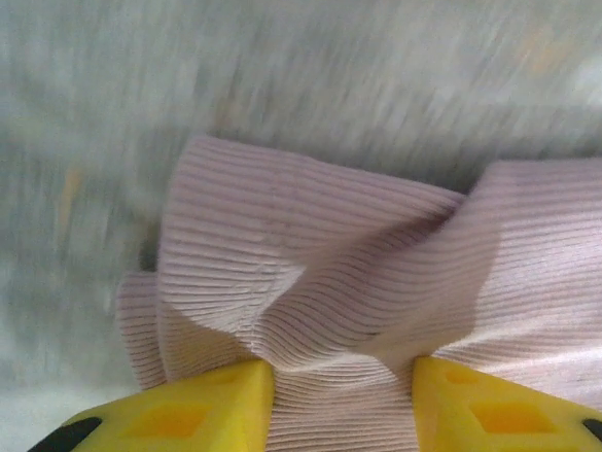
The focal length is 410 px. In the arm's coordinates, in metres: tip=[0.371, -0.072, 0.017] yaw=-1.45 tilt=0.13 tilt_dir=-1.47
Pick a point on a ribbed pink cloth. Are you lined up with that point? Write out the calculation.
Ribbed pink cloth: pixel (340, 289)
Going straight down, the gripper lands at: (340, 380)
Gap right in the image ≈ -0.001 m
Gap up in the image ≈ 0.028 m
Image right, in the arm's axes = (cos(yaw), sin(yaw)) = (cos(-1.45), sin(-1.45)) = (0.121, -0.993)
Image up, in the arm's axes = (-sin(yaw), cos(yaw)) = (0.993, 0.121)
Move = gap right * image right + gap up * image up = -0.001 * (0.121, -0.993) + 0.028 * (0.993, 0.121) = (0.028, 0.004) m
Goal = tip + move = (0.371, -0.072) + (0.028, 0.004) = (0.399, -0.068) m
Length of the move = sqrt(0.028^2 + 0.004^2) = 0.028 m
Lined up (within 0.02 m)? 0.028 >= 0.02, so no
